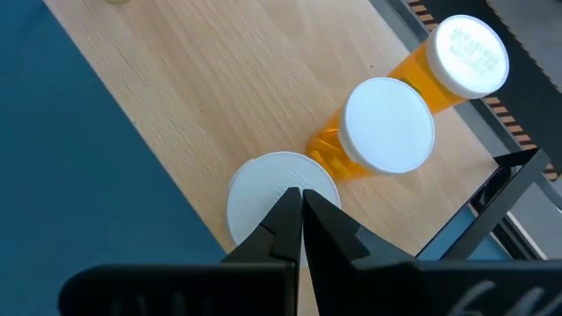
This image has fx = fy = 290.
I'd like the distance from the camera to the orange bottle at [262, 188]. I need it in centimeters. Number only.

11.2

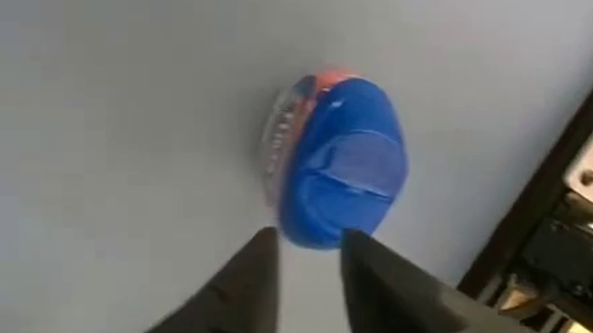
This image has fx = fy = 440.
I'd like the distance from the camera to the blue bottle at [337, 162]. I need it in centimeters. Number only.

15.0

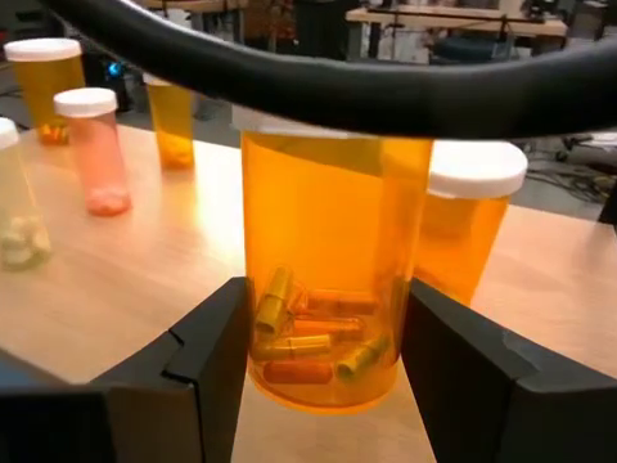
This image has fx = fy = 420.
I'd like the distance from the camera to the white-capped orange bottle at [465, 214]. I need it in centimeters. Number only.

13.1

